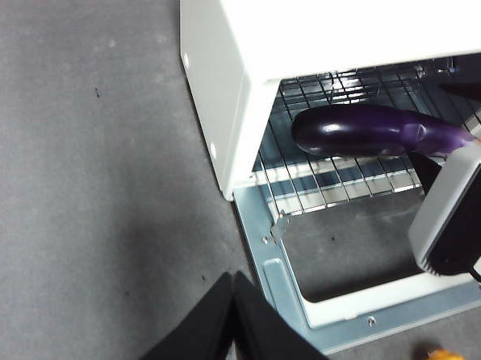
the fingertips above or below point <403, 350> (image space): Above
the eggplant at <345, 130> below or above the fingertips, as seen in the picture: Above
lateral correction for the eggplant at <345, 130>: Right by 9 centimeters
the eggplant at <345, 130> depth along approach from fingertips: 20 centimeters
